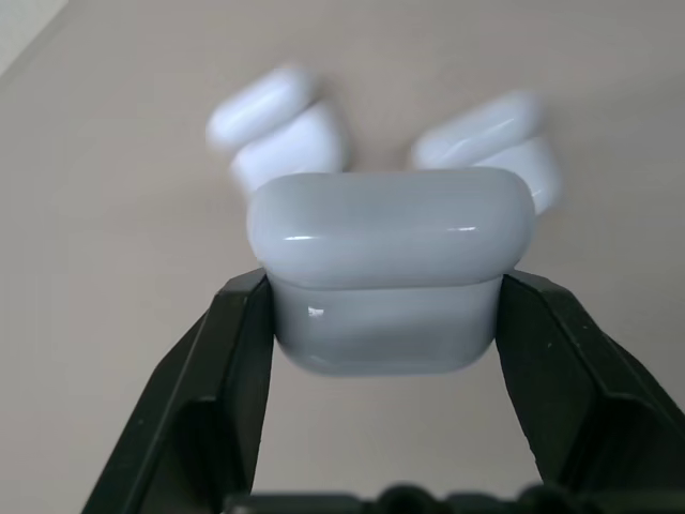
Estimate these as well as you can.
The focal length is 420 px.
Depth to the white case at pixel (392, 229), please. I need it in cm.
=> 7
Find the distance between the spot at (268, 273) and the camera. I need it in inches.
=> 3
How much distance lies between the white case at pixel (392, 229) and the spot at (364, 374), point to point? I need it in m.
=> 0.03
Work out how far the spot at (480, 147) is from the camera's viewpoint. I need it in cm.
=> 16
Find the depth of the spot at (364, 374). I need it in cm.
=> 9
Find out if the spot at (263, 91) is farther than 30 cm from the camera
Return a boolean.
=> false
